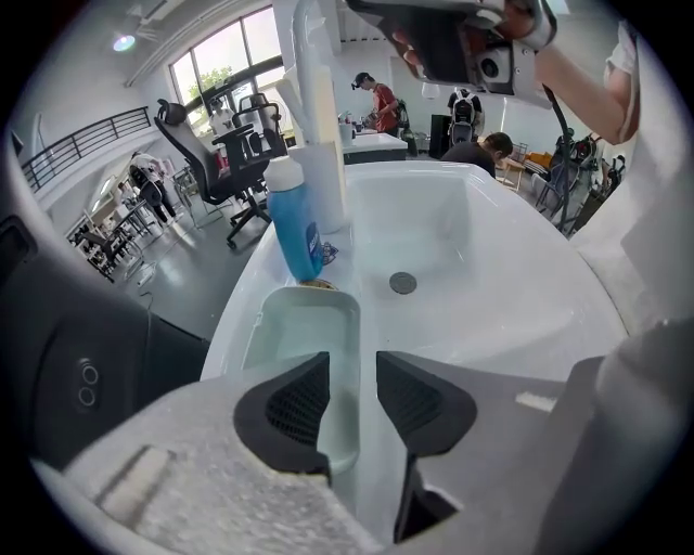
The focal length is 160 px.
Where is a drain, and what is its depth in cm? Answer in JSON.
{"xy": [401, 283], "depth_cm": 33.3}
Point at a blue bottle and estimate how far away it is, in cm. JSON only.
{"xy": [295, 233], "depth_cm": 12.4}
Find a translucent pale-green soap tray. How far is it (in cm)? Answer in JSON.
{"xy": [305, 326], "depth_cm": 12.7}
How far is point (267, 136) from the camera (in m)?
1.417
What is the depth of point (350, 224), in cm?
22.4
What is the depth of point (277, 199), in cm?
10.4
